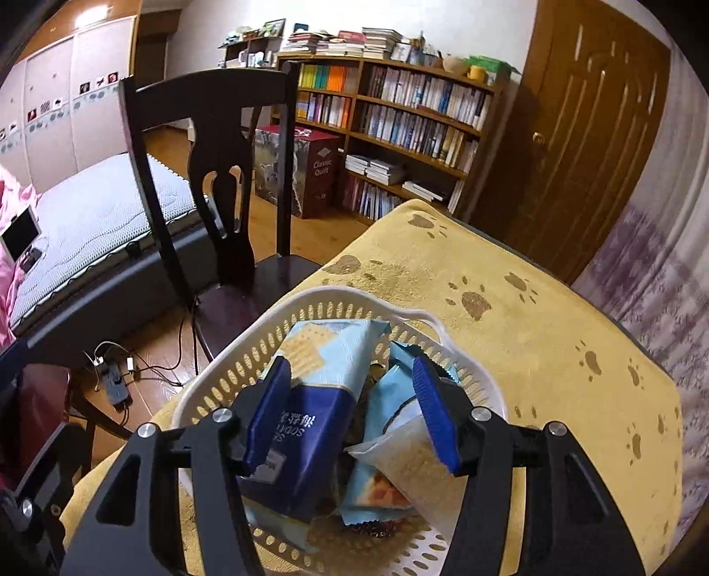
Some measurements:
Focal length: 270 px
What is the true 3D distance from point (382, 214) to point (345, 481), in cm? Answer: Roughly 176.4 centimetres.
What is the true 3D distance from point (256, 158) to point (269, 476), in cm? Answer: Roughly 205.7 centimetres.
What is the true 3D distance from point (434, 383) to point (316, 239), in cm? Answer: Roughly 159.8 centimetres.
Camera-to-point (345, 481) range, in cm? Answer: About 10.2 centimetres.
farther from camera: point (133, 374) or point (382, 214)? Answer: point (382, 214)
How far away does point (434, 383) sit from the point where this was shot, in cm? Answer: Estimated at 9.3 centimetres.
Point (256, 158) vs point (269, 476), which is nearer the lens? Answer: That's point (269, 476).
